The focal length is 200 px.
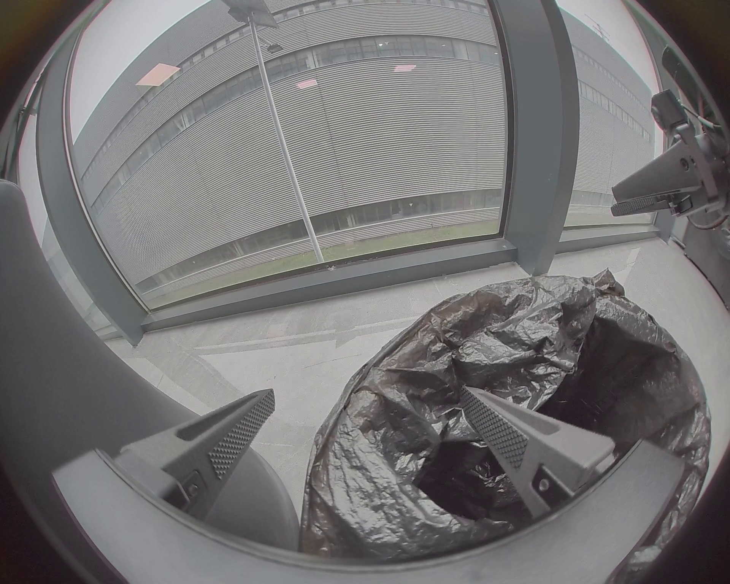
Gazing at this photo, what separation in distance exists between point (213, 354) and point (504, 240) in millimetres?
845

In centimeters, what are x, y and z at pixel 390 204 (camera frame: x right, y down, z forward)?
(6.0, -21.9, 46.0)

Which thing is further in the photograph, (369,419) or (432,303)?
(432,303)

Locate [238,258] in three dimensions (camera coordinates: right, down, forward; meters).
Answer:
(-0.368, -0.102, 0.510)

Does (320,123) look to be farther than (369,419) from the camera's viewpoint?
Yes

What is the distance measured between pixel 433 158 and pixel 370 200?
0.602ft

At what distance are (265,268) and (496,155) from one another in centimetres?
69.8

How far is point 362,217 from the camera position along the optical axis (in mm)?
475

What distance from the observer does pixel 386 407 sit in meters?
0.07

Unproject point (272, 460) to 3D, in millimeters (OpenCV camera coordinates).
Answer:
(-142, 252, 226)

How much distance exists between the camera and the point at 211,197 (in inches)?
16.20

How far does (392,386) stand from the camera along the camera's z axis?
7.4 centimetres

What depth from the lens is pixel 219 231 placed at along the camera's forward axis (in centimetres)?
45.6

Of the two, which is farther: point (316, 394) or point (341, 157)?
point (341, 157)

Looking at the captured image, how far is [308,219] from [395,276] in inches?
10.28

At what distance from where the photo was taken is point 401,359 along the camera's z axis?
0.08m

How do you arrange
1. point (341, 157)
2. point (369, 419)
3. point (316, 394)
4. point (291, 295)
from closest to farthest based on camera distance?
point (369, 419)
point (316, 394)
point (341, 157)
point (291, 295)

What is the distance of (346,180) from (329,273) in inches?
9.18

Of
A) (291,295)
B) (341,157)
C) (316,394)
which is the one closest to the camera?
(316,394)

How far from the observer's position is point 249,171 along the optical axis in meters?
0.40

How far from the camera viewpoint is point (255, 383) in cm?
33.8

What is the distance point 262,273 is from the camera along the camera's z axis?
1.774 ft

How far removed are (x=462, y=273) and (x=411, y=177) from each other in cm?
27.0
